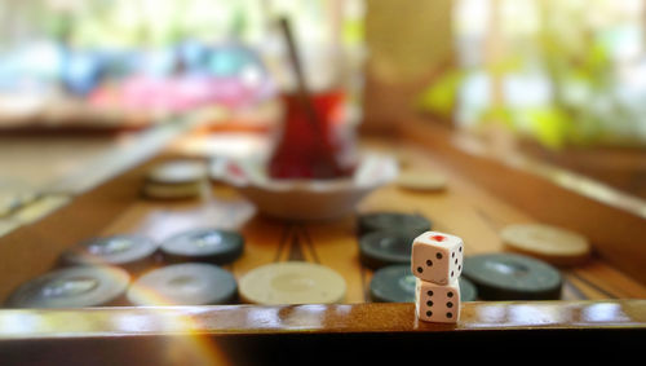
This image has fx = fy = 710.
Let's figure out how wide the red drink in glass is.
Approximately 48 mm
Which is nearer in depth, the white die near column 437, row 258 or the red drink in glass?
The white die
